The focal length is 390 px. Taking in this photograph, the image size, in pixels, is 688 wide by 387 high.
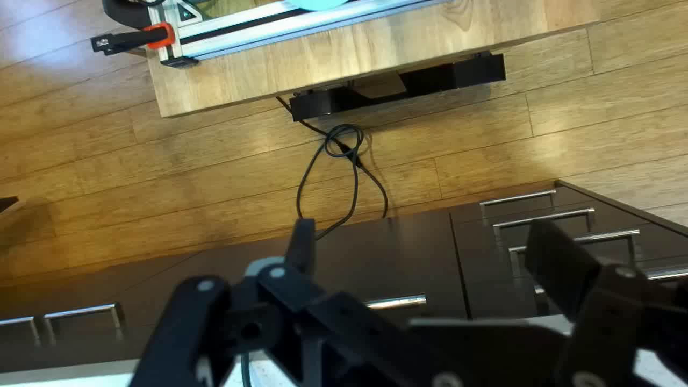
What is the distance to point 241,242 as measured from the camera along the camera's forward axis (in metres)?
1.204

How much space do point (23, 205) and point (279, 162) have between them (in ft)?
3.140

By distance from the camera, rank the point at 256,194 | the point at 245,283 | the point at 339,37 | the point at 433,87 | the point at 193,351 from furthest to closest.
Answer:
the point at 256,194
the point at 433,87
the point at 339,37
the point at 245,283
the point at 193,351

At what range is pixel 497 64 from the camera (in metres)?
0.883

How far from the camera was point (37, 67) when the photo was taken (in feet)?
4.200

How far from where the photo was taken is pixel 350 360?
0.265 feet

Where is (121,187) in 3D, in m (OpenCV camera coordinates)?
(-0.726, -0.026, 1.273)

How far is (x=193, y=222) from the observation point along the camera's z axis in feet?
4.031

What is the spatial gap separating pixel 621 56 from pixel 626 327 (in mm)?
1085

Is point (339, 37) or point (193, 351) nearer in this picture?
point (193, 351)

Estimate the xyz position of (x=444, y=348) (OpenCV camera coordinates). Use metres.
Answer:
(0.022, 0.035, 0.090)

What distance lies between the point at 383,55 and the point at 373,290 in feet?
1.402

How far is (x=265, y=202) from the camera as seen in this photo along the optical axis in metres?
1.168

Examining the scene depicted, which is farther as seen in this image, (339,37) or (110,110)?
(110,110)

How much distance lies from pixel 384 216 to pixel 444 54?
0.506 meters

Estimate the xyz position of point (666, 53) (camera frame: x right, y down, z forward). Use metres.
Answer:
(0.738, -0.327, 0.911)

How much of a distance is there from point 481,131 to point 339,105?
1.213 feet

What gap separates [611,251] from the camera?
0.498 m

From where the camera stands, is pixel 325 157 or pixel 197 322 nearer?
pixel 197 322

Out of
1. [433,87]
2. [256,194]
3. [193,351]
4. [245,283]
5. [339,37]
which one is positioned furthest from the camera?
[256,194]

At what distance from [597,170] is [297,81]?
757mm

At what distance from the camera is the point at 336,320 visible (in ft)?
0.294

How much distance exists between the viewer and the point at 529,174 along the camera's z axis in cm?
100.0
